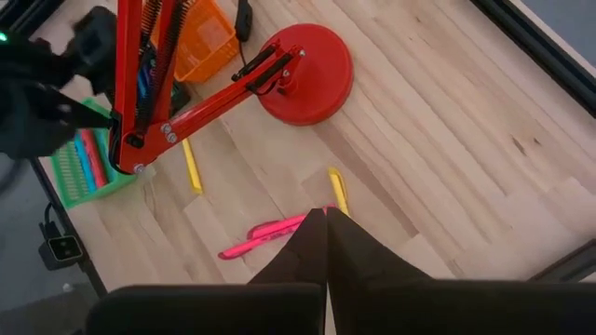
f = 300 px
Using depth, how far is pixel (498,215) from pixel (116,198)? 58.7 centimeters
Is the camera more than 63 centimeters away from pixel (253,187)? no
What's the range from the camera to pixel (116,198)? 52.3 centimeters
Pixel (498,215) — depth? 37.9 centimeters
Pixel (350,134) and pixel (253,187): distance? 16.5 centimeters
